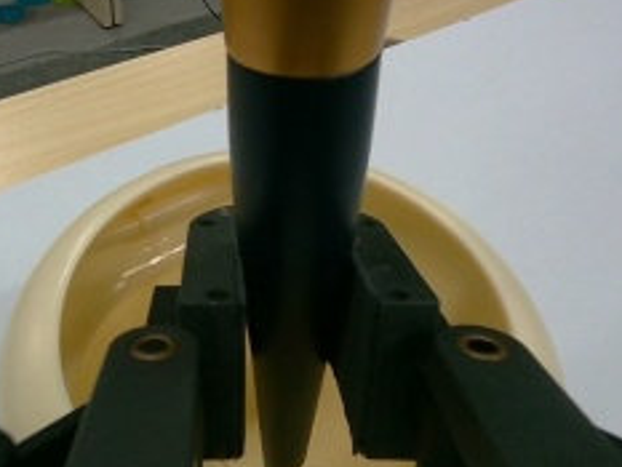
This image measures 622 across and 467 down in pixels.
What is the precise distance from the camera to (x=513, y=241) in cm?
26.4

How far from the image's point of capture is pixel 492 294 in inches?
4.41

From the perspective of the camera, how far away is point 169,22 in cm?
167.4

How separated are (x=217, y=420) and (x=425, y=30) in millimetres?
403

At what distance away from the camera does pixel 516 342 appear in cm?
7.7

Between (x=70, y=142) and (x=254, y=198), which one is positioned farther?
(x=70, y=142)

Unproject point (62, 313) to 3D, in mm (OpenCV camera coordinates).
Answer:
(-43, 14, 97)

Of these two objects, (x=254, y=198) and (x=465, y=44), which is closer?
(x=254, y=198)

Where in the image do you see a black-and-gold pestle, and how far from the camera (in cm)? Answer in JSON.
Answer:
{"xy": [300, 228], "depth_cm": 7.6}

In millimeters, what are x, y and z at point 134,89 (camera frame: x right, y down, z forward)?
(-107, -87, 339)

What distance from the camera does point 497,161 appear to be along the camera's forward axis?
0.302m

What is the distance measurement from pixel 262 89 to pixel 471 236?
7.0cm

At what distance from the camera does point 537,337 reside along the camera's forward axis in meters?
0.093

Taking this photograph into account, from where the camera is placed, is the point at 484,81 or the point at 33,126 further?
the point at 484,81

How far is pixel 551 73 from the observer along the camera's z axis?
36.9 cm

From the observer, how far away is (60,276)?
100 mm
